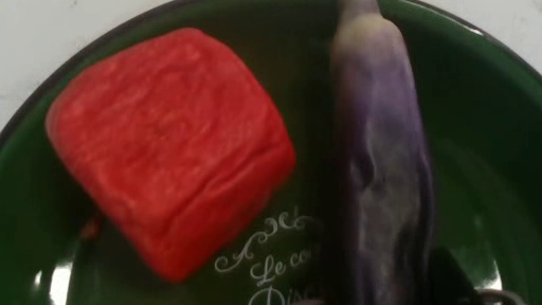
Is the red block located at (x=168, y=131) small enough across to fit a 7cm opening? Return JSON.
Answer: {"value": true}
